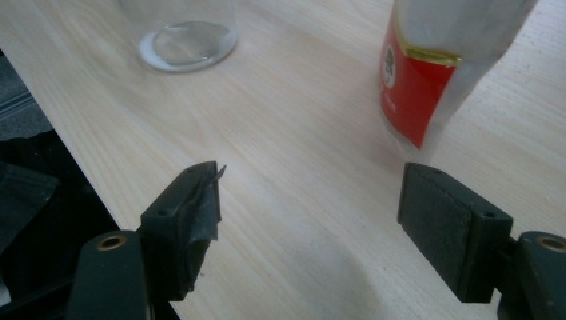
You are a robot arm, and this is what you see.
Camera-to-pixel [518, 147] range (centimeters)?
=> 16.8 cm
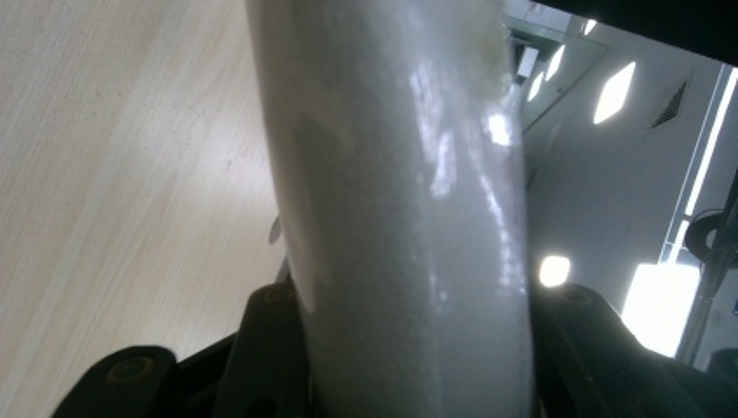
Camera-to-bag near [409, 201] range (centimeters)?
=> 5.7 cm
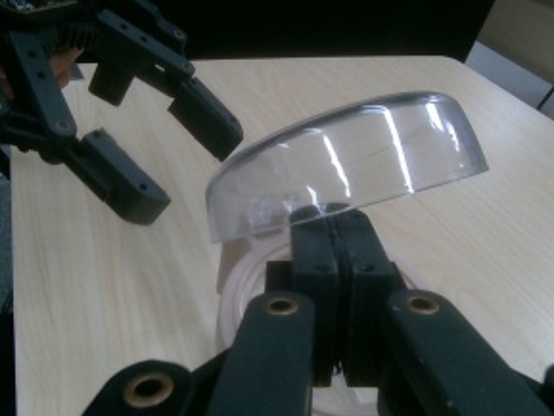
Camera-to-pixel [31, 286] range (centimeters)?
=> 23.2 cm
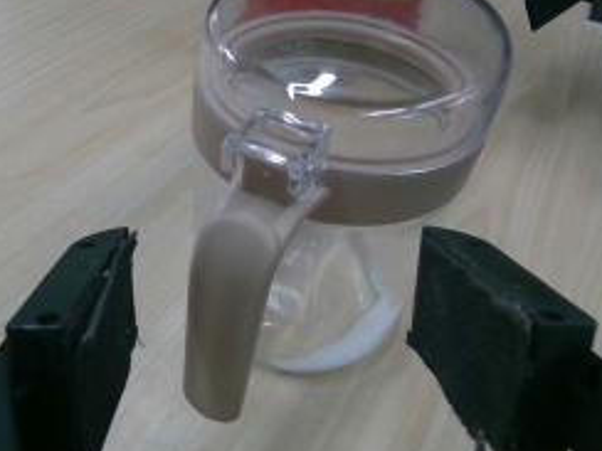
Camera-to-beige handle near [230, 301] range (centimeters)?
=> 11.1 cm
